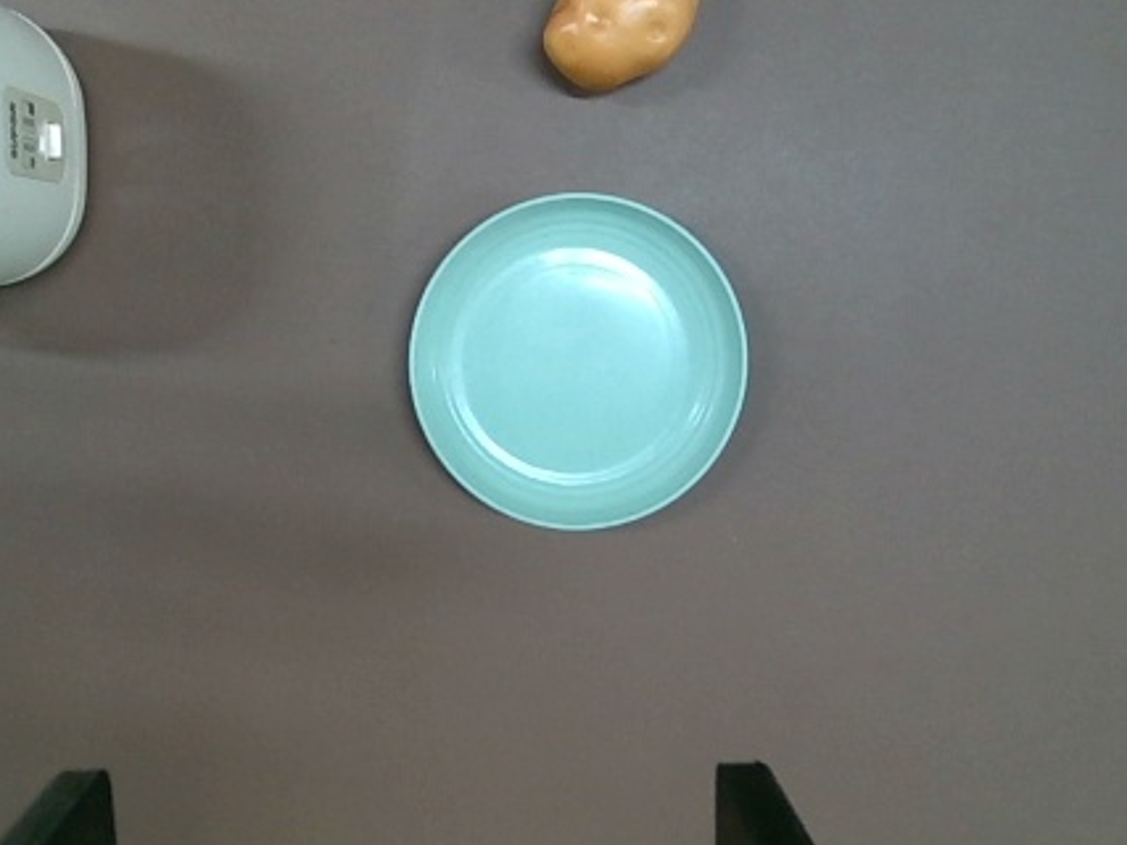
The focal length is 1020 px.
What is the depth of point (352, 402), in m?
0.63
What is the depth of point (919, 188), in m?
0.60
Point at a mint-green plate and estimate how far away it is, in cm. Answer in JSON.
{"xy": [581, 360], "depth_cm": 61.2}
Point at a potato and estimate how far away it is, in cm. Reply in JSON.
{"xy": [626, 17], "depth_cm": 54.6}
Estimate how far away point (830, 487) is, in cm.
62.4
